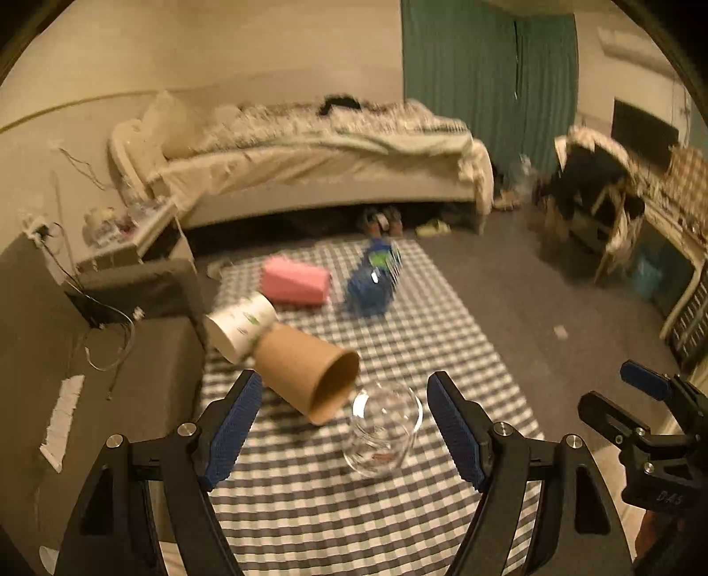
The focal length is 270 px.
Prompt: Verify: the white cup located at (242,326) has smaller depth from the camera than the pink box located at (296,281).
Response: Yep.

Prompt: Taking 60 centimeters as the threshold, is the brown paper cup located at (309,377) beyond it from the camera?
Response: Nope.

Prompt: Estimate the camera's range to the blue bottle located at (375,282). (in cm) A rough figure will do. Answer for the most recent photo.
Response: Around 38 centimeters.

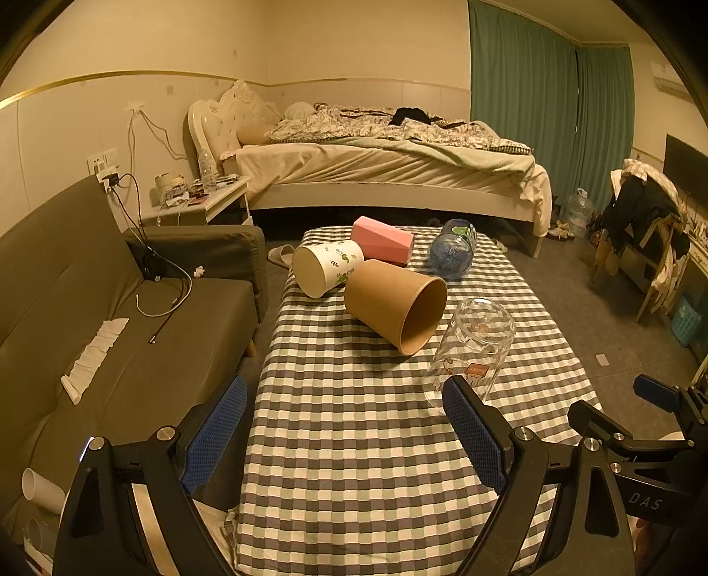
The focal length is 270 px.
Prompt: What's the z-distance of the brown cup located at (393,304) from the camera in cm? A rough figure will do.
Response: Around 26 centimeters.

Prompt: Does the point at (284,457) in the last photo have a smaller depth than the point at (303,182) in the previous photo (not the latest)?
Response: Yep.

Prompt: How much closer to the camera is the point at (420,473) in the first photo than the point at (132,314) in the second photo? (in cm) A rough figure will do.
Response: 42 centimeters.

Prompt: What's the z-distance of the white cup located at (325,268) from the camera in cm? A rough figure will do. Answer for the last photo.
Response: Around 33 centimeters.

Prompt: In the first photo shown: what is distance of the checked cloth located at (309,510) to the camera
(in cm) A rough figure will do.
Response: Around 21 centimeters.

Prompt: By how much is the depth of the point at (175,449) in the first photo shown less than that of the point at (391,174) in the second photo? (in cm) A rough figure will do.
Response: 125 centimeters.

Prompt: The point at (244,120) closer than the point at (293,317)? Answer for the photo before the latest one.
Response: Nope.

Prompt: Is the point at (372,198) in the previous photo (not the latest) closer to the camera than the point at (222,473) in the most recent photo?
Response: Nope.

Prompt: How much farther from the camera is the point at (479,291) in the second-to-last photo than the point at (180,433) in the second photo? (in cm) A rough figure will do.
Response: 116 centimeters.

